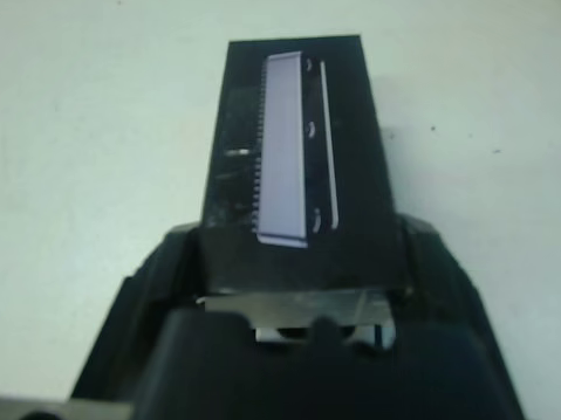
The width across the box at column 300, row 212 works out to 5.3 centimeters.
